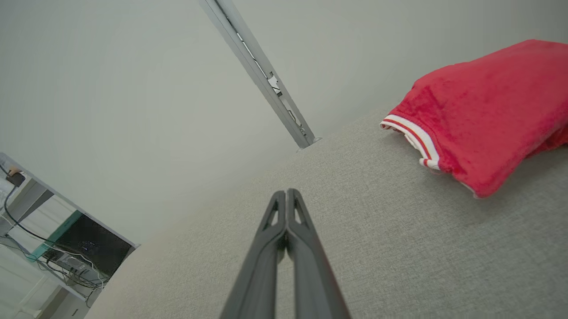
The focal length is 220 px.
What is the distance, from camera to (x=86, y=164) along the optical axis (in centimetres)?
85.0

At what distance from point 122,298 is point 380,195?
1.756ft

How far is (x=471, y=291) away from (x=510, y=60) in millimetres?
212

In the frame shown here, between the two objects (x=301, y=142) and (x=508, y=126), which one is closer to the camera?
(x=508, y=126)

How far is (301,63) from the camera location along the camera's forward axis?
2.119ft

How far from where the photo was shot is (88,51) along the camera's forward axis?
0.633m

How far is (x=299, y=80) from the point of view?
2.203 ft

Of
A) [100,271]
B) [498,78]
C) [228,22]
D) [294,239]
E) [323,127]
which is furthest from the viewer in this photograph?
[100,271]

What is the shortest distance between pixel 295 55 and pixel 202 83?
0.298m

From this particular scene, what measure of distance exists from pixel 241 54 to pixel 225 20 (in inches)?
3.58

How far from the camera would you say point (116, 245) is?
162.5 cm

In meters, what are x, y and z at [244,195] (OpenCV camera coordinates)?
(-0.079, 0.039, 0.457)

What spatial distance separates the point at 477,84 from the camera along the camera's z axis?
0.202 m

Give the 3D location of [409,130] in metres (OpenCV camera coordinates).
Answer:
(0.151, -0.055, 0.256)

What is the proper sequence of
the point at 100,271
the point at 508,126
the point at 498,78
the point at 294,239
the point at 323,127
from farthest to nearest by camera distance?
the point at 100,271 → the point at 323,127 → the point at 498,78 → the point at 508,126 → the point at 294,239

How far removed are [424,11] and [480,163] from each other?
631mm

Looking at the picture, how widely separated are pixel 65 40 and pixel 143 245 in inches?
25.71

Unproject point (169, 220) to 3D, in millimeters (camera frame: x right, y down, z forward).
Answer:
(-520, 202, 1005)

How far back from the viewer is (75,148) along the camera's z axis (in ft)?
2.669

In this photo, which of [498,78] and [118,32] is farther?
[118,32]

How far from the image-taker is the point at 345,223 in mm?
246

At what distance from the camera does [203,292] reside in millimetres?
301
